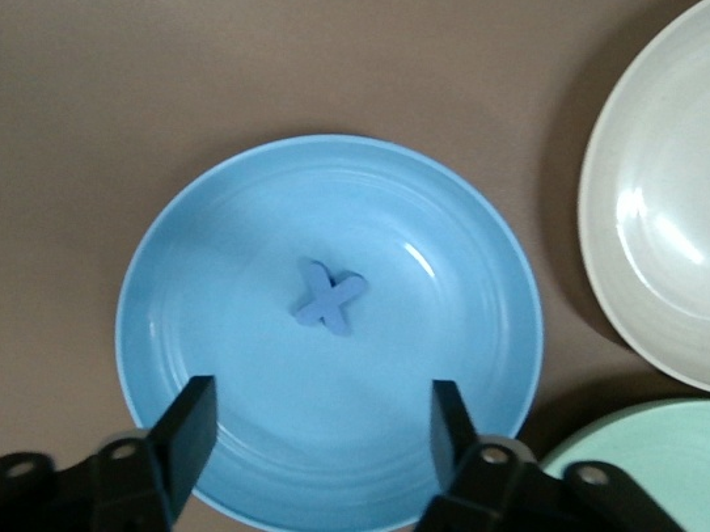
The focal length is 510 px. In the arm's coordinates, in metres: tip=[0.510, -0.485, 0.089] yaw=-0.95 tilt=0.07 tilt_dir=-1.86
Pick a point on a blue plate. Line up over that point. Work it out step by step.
Blue plate: pixel (329, 273)
Spot straight below the gripper: (326, 322)
Offset right in the picture ≈ 0.002 m
Offset up in the picture ≈ 0.025 m
Picture right, in the arm's axes = (cos(yaw), sin(yaw)) = (cos(-0.95), sin(-0.95)) = (0.582, -0.813)
Picture up, in the arm's axes = (-sin(yaw), cos(yaw)) = (0.813, 0.582)
Move = offset right × picture right + offset up × picture up = 0.002 × (0.582, -0.813) + 0.025 × (0.813, 0.582) = (0.021, 0.013) m
Goal = tip + move = (0.510, -0.485) + (0.021, 0.013) = (0.531, -0.472) m
Distance to move = √(0.021² + 0.013²) = 0.025 m
Lined up to begin with (within 0.02 m)? 0.025 ≥ 0.02, so no
